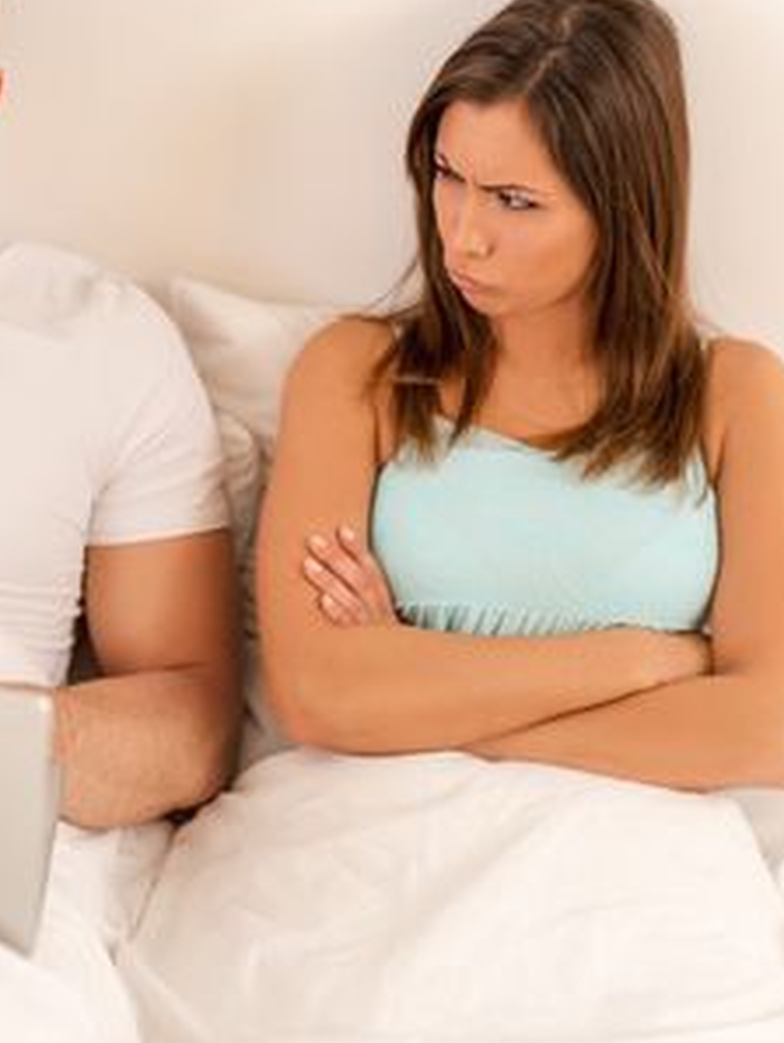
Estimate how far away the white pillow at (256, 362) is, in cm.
208.2
